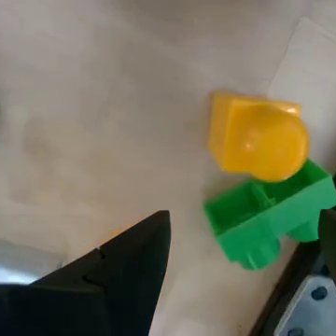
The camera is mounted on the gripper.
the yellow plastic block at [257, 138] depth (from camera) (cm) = 11.7
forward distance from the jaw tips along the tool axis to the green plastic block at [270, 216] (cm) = 3.2
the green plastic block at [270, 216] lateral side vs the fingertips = right
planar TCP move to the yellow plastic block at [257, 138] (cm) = right by 0.6 / up by 2.6
